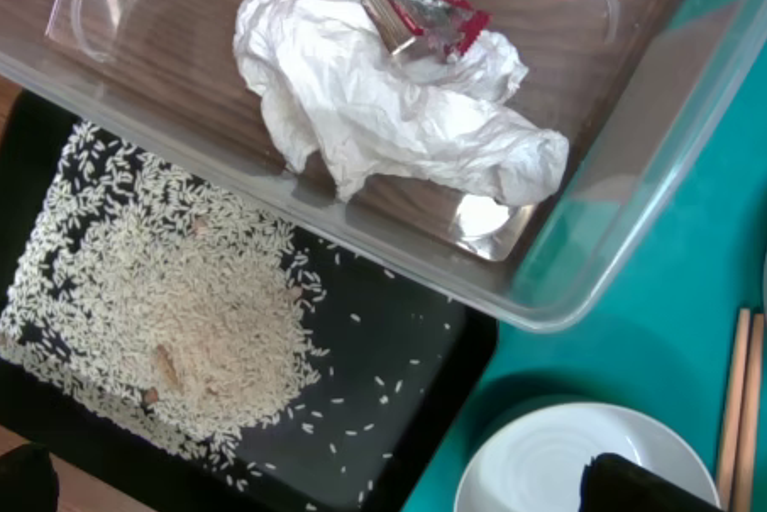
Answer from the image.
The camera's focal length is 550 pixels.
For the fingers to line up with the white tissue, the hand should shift 3.3 centimetres right.
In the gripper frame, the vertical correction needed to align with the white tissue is 3.0 centimetres up.
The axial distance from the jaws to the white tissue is 17.8 centimetres.
